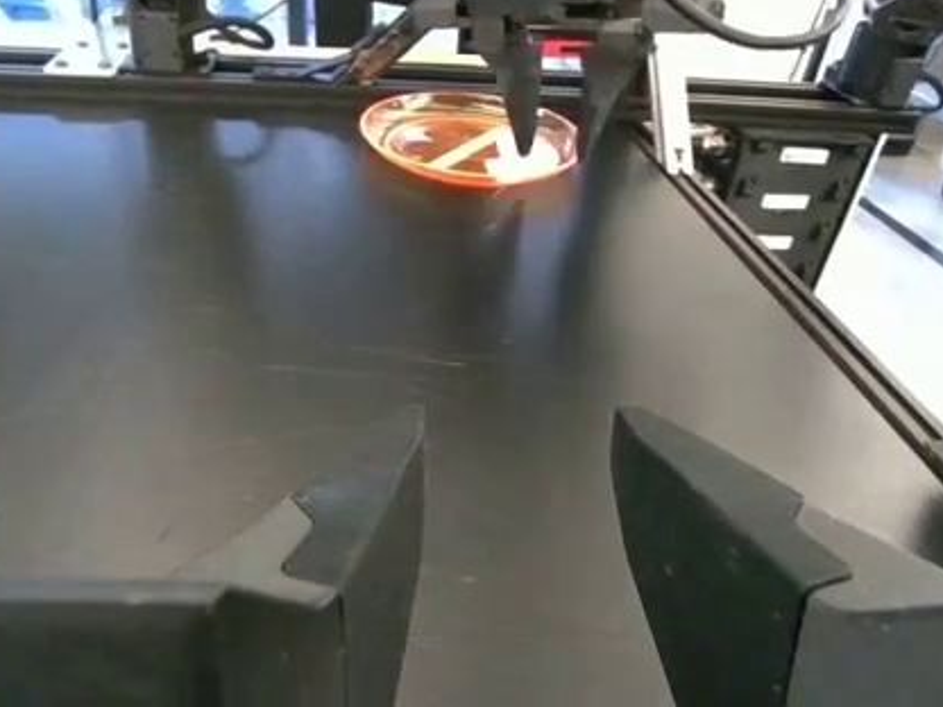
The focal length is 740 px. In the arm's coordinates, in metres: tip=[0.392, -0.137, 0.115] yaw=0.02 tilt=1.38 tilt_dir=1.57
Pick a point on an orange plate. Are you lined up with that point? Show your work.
Orange plate: at (443, 137)
Going straight down, the gripper lands: below the picture
Error right in the picture ≈ -0.005 m
Error up in the picture ≈ 0.427 m
Picture right, in the arm's axes = (cos(yaw), sin(yaw)) = (cos(0.02), sin(0.02)) = (1.000, 0.020)
Picture up, in the arm's axes = (-sin(yaw), cos(yaw)) = (-0.020, 1.000)
Move = error right × picture right + error up × picture up = -0.005 × (1.000, 0.020) + 0.427 × (-0.020, 1.000) = (-0.014, 0.427) m
Goal = tip + move = (0.392, -0.137) + (-0.014, 0.427) = (0.378, 0.290) m
Distance to move = √((-0.014)² + 0.427²) = 0.427 m
Lined up (within 0.02 m)? 0.427 ≥ 0.02, so no
